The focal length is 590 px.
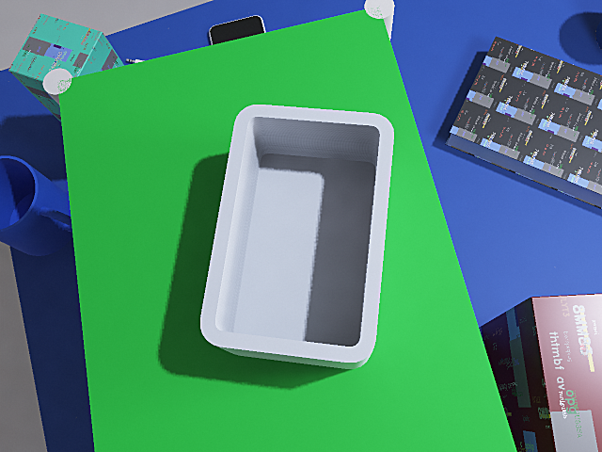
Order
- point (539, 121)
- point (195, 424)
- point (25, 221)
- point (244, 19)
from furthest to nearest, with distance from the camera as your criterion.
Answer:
1. point (244, 19)
2. point (539, 121)
3. point (25, 221)
4. point (195, 424)

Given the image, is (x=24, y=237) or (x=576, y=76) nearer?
(x=24, y=237)

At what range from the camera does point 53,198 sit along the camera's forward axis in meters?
0.661

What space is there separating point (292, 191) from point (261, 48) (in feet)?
0.344

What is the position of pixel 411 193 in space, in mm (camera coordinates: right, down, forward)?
(66, -19, 351)

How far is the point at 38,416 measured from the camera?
1542 millimetres

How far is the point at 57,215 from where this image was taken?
2.078ft

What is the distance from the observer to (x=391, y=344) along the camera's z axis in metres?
0.326

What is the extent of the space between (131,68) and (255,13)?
0.442 m

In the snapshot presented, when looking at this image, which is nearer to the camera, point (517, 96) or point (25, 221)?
point (25, 221)

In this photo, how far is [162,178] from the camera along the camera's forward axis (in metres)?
0.366

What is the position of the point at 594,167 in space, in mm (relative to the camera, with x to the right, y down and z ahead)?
(329, -66, 657)

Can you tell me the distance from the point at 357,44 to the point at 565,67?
0.424 metres

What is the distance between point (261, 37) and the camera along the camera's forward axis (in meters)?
0.391

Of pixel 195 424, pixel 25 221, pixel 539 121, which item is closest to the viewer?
pixel 195 424

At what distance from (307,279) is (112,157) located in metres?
0.148

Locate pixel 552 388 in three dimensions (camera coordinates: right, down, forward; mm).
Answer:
(184, 119, 429)

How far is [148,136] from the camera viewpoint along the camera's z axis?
0.375 meters

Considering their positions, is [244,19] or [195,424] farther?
[244,19]

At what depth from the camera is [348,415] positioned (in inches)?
12.47

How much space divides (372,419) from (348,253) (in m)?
0.092

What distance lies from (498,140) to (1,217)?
1.955ft

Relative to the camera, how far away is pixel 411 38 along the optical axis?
76.1 centimetres
